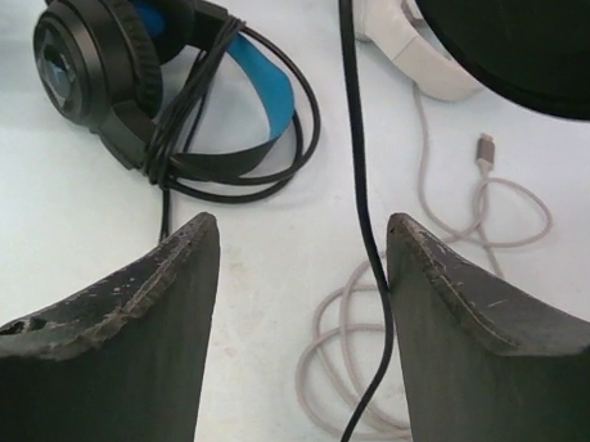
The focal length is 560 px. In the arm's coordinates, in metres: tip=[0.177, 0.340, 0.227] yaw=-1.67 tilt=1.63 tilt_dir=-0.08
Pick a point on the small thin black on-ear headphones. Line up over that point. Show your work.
Small thin black on-ear headphones: at (122, 19)
Going straight down, the gripper lands at: (300, 225)
Gap right in the image ~ -0.085 m
Gap up in the image ~ 0.225 m
Image right, in the arm's axes = (cos(yaw), sin(yaw)) = (cos(-1.67), sin(-1.67)) = (-0.099, -0.995)
Image up, in the arm's axes = (-sin(yaw), cos(yaw)) = (0.995, -0.099)
Move = gap right * image right + gap up * image up = -0.085 * (-0.099, -0.995) + 0.225 * (0.995, -0.099) = (0.232, 0.062) m
Target = tip + move = (0.177, 0.340) + (0.232, 0.062) = (0.409, 0.402) m
Length of the move = sqrt(0.232**2 + 0.062**2) = 0.240 m
Lined up before the move (within 0.02 m)? 0.240 >= 0.02, so no
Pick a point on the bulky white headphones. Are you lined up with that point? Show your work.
Bulky white headphones: at (387, 10)
Going straight down, the gripper lands at: (300, 225)
Gap right in the image ~ 0.140 m
Gap up in the image ~ 0.395 m
Image right, in the arm's axes = (cos(yaw), sin(yaw)) = (cos(-1.67), sin(-1.67)) = (-0.099, -0.995)
Image up, in the arm's axes = (-sin(yaw), cos(yaw)) = (0.995, -0.099)
Move = gap right * image right + gap up * image up = 0.140 * (-0.099, -0.995) + 0.395 * (0.995, -0.099) = (0.379, -0.178) m
Target = tip + move = (0.177, 0.340) + (0.379, -0.178) = (0.556, 0.162) m
Length of the move = sqrt(0.379**2 + (-0.178)**2) = 0.419 m
Lined up (within 0.02 m)? 0.419 >= 0.02, so no
